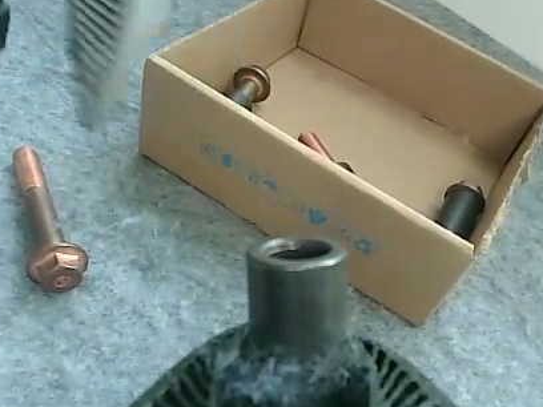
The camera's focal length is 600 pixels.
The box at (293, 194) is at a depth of 243 mm.
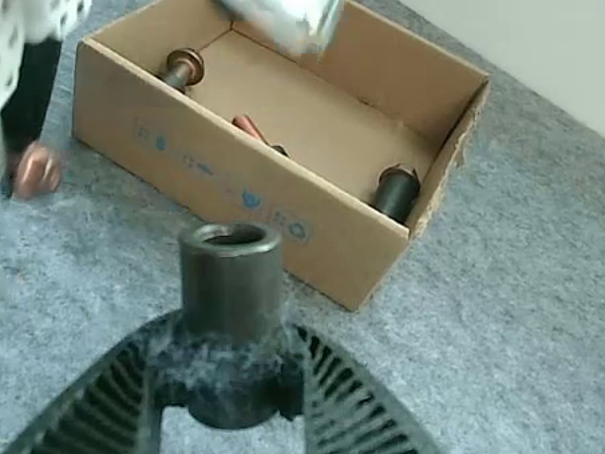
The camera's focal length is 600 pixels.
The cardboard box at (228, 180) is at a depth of 240 mm.
